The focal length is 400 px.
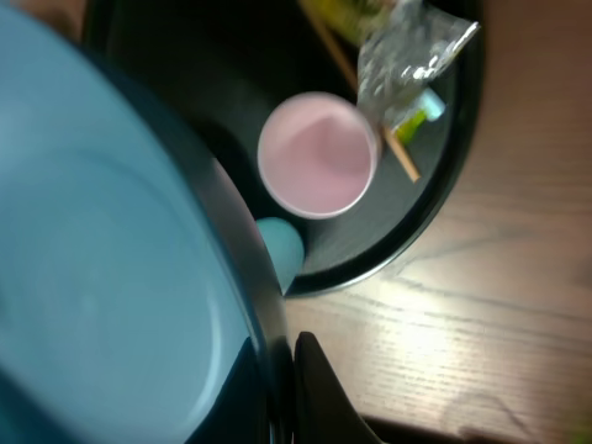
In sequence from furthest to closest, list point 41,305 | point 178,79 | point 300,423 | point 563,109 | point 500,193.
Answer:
point 178,79, point 500,193, point 563,109, point 41,305, point 300,423

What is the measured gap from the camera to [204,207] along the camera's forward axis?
71 mm

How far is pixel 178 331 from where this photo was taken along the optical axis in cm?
13.1

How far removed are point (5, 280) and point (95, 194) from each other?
56 mm

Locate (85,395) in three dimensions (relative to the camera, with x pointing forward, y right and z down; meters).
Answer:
(0.149, -0.080, 0.066)

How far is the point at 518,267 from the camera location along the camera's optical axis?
0.31 m

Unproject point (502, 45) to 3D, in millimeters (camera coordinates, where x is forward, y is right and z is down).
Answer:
(272, 139, -119)

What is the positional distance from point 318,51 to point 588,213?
0.23m

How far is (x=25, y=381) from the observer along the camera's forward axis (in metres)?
0.15

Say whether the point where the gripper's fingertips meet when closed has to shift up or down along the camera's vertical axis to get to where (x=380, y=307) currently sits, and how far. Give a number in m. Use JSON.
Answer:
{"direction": "down", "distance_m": 0.041}

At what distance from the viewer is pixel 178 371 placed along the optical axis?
0.438 ft

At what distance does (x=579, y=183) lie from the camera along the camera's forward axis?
0.28 metres

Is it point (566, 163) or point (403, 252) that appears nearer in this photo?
point (566, 163)

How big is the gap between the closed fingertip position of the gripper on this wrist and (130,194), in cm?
7.7

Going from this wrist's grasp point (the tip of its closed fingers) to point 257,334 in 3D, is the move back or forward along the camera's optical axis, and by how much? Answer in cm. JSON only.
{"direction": "back", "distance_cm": 2.1}

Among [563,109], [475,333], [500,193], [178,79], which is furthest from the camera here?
[178,79]

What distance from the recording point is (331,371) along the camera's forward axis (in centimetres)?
7.7

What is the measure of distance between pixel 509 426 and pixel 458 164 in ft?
0.75

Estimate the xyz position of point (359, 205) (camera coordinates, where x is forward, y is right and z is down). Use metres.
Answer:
(0.333, 0.052, -0.014)

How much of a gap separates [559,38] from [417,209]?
14.2 cm

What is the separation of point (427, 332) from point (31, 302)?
0.30m

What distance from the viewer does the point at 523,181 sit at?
0.29 meters

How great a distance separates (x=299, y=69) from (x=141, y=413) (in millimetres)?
270

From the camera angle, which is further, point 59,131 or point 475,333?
point 475,333

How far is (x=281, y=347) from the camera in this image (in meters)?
0.08

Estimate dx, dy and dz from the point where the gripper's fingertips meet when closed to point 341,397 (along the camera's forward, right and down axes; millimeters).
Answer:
(-27, 11, -4)

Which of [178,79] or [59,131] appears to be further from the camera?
[178,79]
